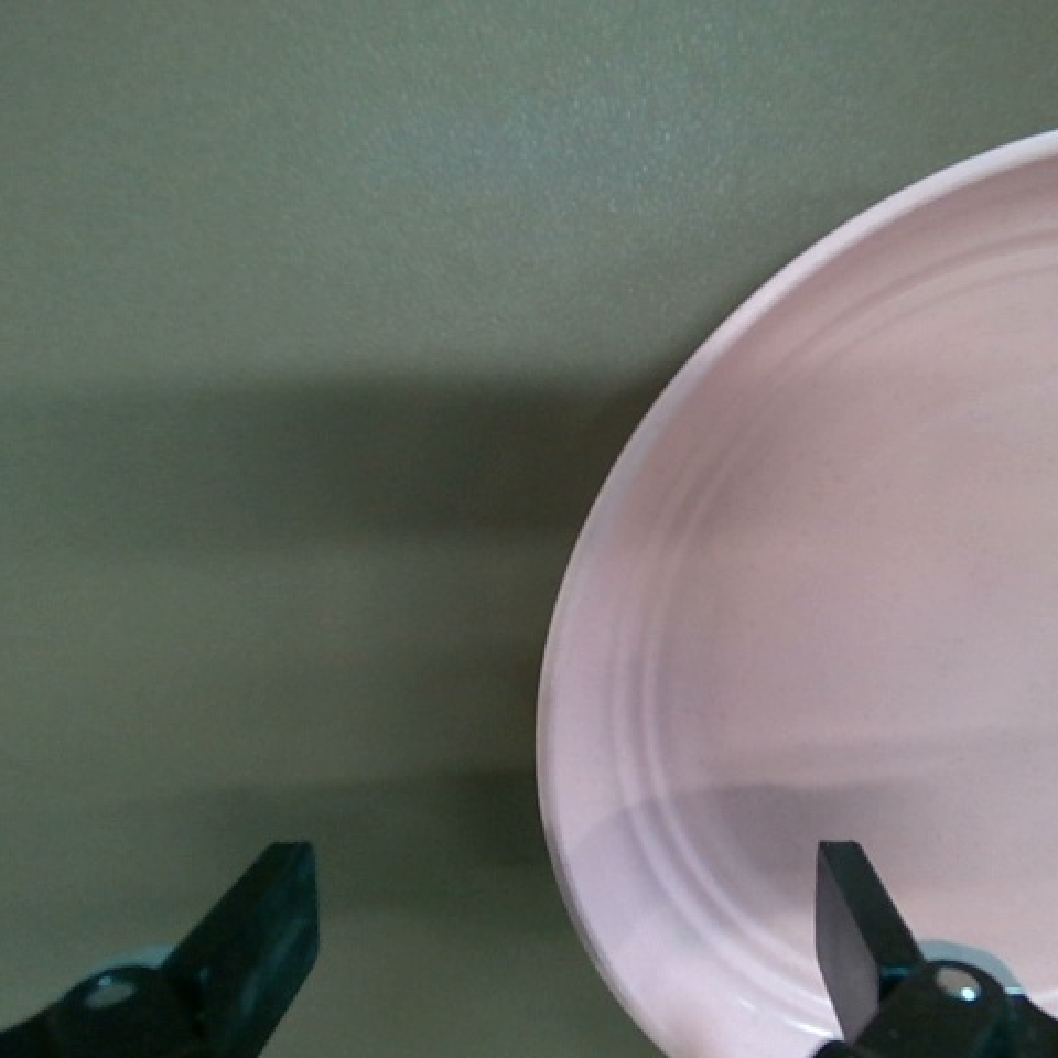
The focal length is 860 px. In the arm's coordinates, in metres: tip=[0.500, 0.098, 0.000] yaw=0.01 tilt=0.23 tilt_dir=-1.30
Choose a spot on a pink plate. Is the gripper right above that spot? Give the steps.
Pink plate: pixel (946, 571)
Spot straight below the gripper: (568, 861)
Gap right in the picture ≈ 0.072 m
Gap up in the picture ≈ 0.054 m
Picture right, in the arm's axes = (cos(yaw), sin(yaw)) = (cos(0.01), sin(0.01)) = (1.000, 0.010)
Picture up, in the arm's axes = (-sin(yaw), cos(yaw)) = (-0.010, 1.000)
Move = gap right × picture right + gap up × picture up = 0.072 × (1.000, 0.010) + 0.054 × (-0.010, 1.000) = (0.071, 0.055) m
Target = tip + move = (0.500, 0.098) + (0.071, 0.055) = (0.571, 0.153) m
Distance to move = √(0.071² + 0.055²) = 0.090 m
Lined up (within 0.02 m)? 0.090 ≥ 0.02, so no
